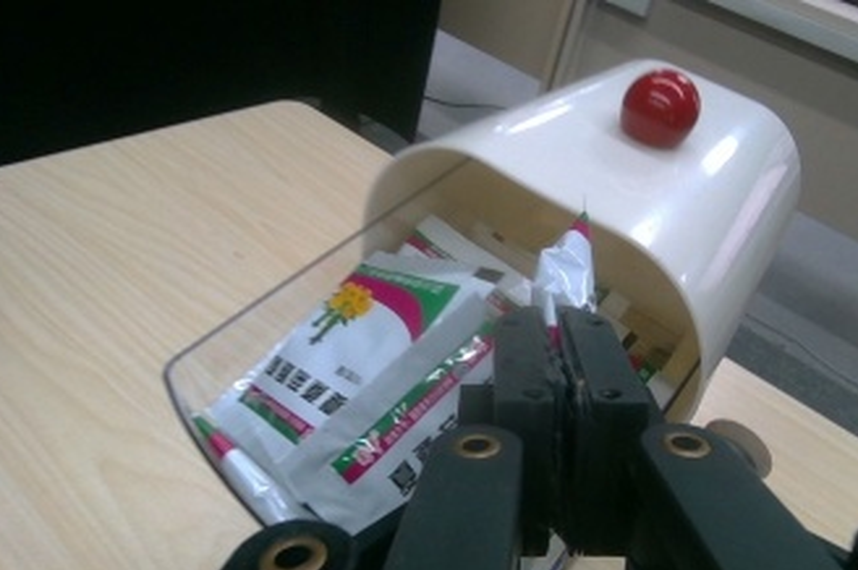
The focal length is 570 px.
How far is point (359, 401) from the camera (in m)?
0.140
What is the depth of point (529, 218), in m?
0.256
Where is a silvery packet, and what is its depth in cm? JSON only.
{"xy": [566, 268], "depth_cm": 13.6}
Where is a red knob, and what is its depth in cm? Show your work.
Position in the image: (660, 105)
Edge pixels: (621, 108), (699, 108)
Size in the image = 699 − 621 = 78 px
Actual size ≈ 2.5 cm
Depth = focal length × actual size ÷ size in the image = 570 × 2.5 ÷ 78 = 18.3 cm
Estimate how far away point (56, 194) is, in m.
0.418
